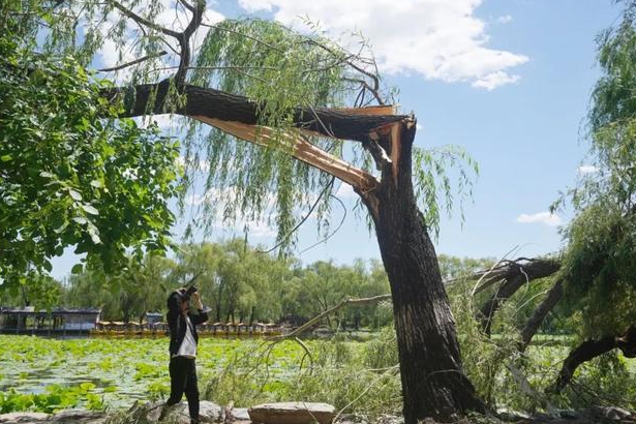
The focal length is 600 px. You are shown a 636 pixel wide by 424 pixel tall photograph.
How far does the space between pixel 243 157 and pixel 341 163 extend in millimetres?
896

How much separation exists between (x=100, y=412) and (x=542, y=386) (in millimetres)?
4325

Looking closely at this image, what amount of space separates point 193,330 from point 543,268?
393 cm

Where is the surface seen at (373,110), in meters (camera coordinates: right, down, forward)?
(0.48, -0.87, 5.13)

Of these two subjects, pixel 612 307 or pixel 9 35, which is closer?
pixel 9 35

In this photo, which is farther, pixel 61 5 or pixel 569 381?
pixel 569 381

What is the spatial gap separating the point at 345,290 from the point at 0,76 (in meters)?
31.9

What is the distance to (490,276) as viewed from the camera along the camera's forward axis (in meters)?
6.52

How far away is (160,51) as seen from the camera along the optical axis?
4.60 m

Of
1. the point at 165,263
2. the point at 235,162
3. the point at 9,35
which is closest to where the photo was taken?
the point at 9,35

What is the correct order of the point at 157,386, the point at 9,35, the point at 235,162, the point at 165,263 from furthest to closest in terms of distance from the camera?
the point at 165,263 > the point at 157,386 > the point at 235,162 > the point at 9,35

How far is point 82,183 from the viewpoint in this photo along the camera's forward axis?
4018 mm

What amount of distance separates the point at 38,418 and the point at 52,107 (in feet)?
9.41

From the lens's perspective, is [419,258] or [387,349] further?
[387,349]

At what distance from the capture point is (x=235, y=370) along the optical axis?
6303 mm

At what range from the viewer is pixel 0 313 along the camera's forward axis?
35574 millimetres

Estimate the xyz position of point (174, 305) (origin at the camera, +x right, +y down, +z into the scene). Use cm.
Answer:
(-113, 73, 468)

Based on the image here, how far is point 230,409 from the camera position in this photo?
539cm

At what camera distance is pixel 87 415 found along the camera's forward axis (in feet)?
17.4

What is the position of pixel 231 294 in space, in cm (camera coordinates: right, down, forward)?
(-443, 419, 3049)

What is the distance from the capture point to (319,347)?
679 centimetres

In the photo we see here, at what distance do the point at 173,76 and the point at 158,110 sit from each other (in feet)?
1.27

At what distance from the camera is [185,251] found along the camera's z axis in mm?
5132
